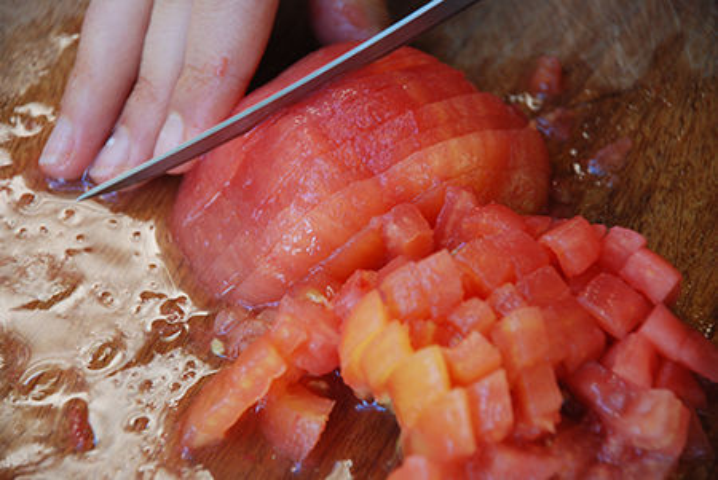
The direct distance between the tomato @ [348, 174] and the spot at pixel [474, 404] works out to 6 centimeters.
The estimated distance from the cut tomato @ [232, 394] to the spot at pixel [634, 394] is 7 centimeters.
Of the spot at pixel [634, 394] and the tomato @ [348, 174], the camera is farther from the tomato @ [348, 174].
